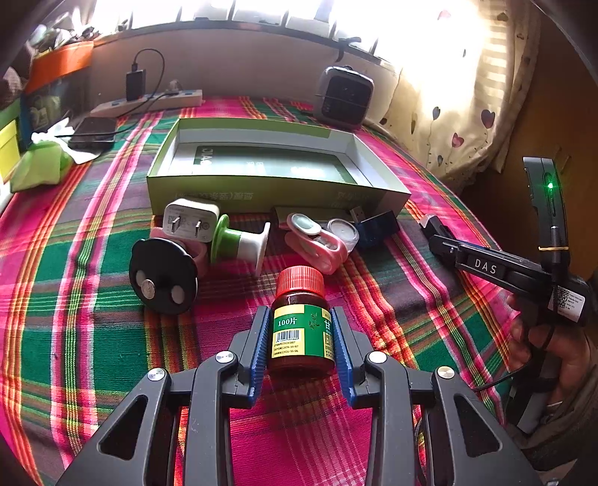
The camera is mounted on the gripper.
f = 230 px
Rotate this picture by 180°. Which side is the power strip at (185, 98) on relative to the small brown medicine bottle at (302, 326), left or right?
right
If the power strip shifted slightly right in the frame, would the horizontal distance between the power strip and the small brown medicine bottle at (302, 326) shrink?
yes
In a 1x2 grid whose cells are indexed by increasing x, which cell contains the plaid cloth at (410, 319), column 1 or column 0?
column 1
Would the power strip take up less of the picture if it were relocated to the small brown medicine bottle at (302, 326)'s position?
no
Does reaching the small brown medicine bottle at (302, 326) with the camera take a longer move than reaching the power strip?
no
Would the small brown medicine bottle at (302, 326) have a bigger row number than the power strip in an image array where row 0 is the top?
yes
